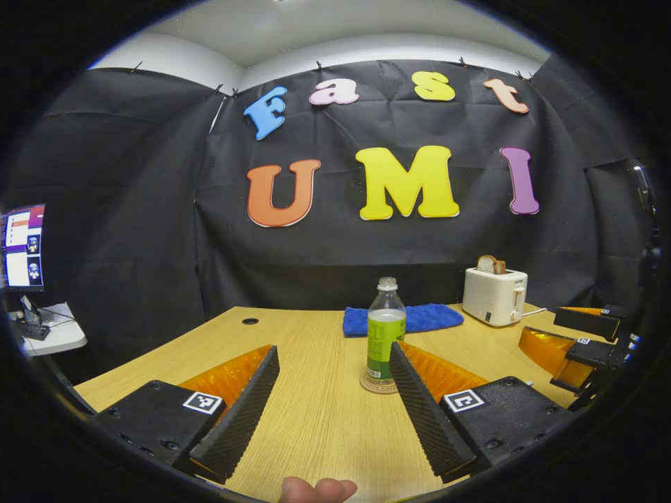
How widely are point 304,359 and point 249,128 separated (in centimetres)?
104.2

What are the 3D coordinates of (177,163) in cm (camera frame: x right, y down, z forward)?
(-66.0, -42.7, 69.3)

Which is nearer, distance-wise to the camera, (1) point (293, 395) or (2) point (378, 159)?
(1) point (293, 395)

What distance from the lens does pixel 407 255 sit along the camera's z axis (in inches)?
25.42

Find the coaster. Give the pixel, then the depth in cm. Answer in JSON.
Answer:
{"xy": [374, 386], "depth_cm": 28.4}

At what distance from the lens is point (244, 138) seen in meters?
0.82

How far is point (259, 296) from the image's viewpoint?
2.478 feet

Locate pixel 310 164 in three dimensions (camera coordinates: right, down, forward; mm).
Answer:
(-87, -353, 739)

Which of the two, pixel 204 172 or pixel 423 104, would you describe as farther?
pixel 204 172

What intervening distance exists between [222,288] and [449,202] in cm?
88.6

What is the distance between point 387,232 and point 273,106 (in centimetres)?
86.7

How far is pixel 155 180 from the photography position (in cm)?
60.6

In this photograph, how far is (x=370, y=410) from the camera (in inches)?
9.06

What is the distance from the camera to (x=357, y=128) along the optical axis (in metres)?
0.70

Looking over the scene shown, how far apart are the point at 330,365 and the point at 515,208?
82.1cm

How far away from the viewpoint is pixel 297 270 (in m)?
0.71

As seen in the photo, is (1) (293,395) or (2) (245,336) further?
(2) (245,336)

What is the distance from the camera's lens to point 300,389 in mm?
287
